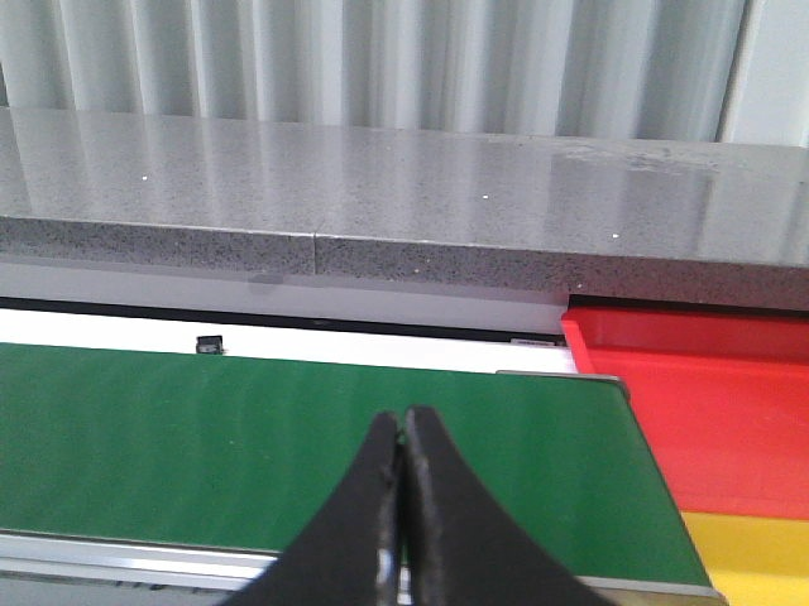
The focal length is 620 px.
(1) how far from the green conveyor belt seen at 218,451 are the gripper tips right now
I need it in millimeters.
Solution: Roughly 220 mm
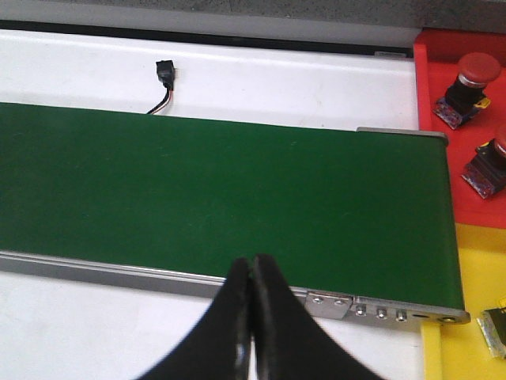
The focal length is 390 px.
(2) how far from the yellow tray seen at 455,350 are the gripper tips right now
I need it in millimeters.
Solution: Roughly 286 mm
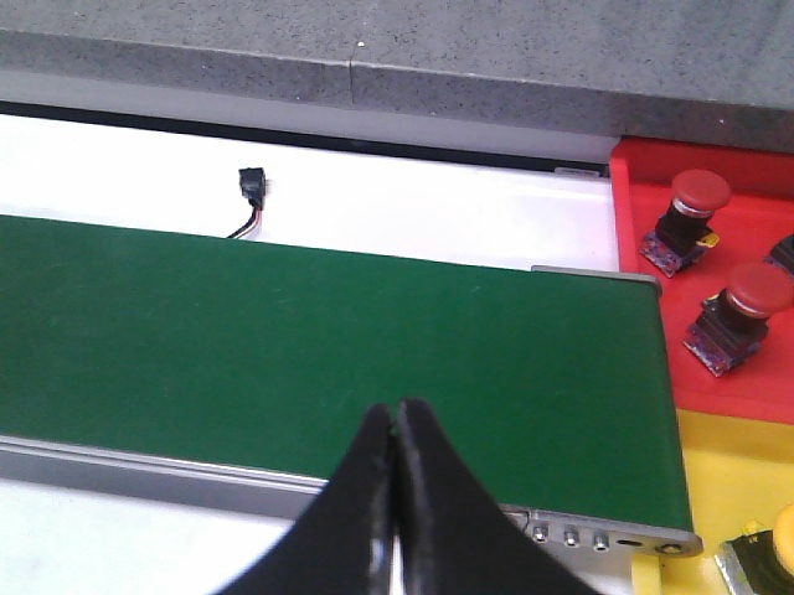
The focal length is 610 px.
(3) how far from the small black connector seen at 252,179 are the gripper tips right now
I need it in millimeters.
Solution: Roughly 433 mm
